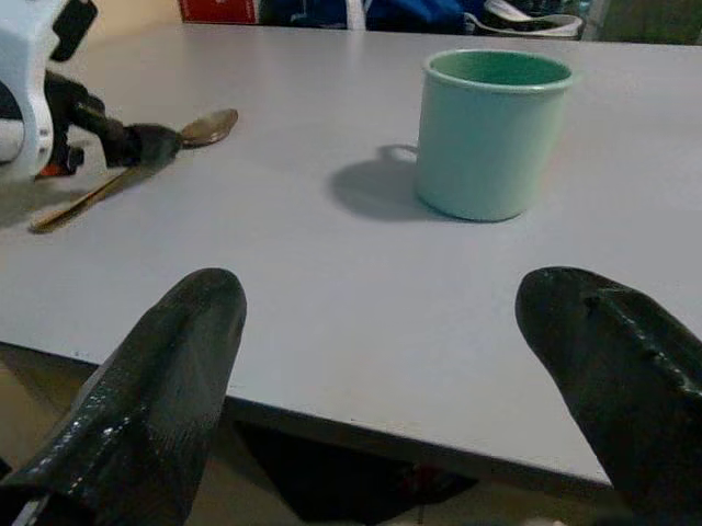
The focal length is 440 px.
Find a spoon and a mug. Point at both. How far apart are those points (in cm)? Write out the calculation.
Spoon: pixel (211, 128), depth ~ 36.8 cm
Mug: pixel (490, 119), depth ~ 22.6 cm
Gap across the image ~ 19.3 cm
Depth gap = 36.8 - 22.6 = 14.2 cm
Distance = sqrt(gap across the image**2 + depth gap**2) = sqrt(19.3**2 + 14.2**2) = 24.0 cm
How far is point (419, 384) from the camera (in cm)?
17.4
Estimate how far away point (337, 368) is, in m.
0.180
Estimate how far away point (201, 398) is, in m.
0.074
